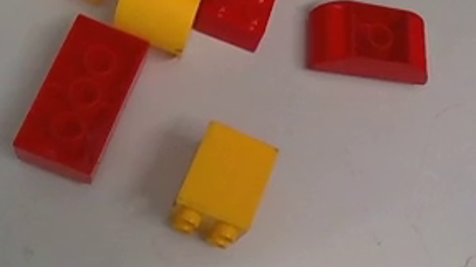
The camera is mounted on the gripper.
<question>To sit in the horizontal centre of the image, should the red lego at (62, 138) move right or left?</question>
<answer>right</answer>
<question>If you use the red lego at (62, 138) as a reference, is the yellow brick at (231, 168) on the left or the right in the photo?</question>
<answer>right</answer>
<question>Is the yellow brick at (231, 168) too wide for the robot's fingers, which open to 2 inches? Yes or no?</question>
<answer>no</answer>
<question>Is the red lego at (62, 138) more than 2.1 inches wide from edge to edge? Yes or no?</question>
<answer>no</answer>
